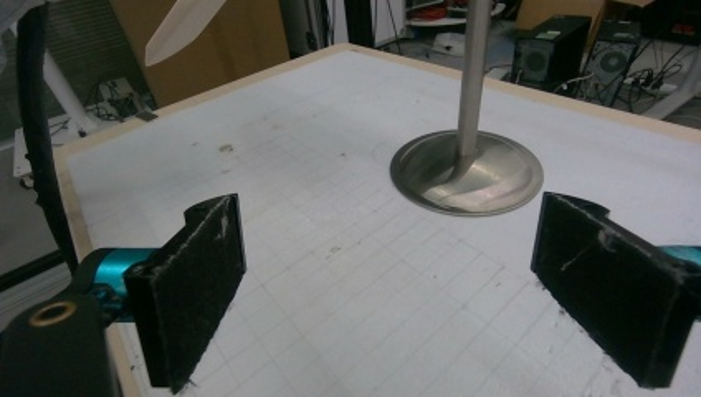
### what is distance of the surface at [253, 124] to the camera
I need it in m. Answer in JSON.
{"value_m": 0.498}

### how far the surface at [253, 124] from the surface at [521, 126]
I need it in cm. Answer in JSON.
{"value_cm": 34.3}

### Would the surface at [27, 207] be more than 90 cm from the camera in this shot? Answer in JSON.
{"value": true}

